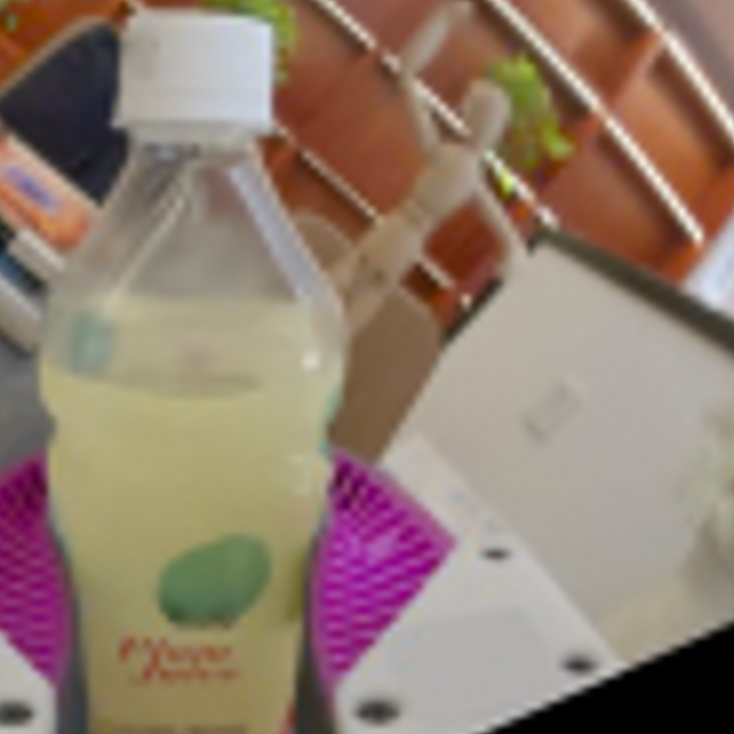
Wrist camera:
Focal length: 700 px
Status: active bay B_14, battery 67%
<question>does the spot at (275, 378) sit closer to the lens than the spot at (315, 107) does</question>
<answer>Yes.</answer>
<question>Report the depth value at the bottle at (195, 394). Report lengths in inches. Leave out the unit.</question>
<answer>3.7</answer>
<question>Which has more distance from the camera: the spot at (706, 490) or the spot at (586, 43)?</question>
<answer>spot at (586, 43)</answer>
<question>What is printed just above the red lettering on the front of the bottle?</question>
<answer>a green oval shape</answer>
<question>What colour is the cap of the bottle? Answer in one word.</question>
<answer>white</answer>
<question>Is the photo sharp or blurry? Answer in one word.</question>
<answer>blurry</answer>
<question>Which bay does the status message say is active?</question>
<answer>bay B_14</answer>
